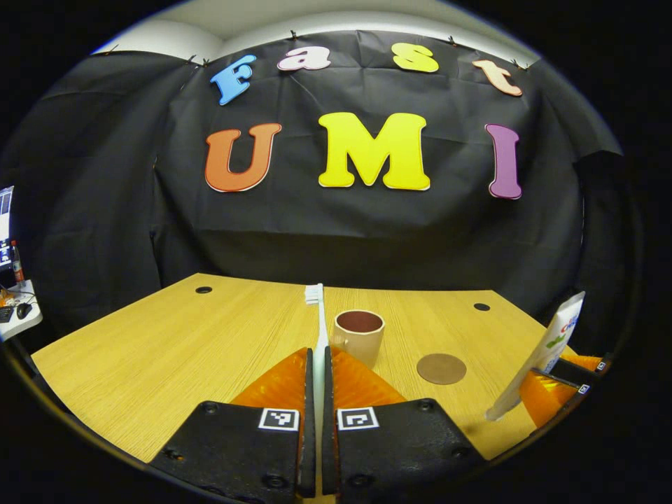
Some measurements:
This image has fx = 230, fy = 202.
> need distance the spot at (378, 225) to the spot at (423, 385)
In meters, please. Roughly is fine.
0.48 meters
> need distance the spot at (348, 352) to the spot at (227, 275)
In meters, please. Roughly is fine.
0.59 meters
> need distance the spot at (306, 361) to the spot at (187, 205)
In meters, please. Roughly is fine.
0.77 meters
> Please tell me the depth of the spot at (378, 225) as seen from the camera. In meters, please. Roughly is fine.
0.63 meters
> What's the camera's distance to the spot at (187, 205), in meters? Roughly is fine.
0.64 meters
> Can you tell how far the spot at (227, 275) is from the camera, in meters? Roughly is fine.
0.71 meters
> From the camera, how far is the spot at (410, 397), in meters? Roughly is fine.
0.24 meters
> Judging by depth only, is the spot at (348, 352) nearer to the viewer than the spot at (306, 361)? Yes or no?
No
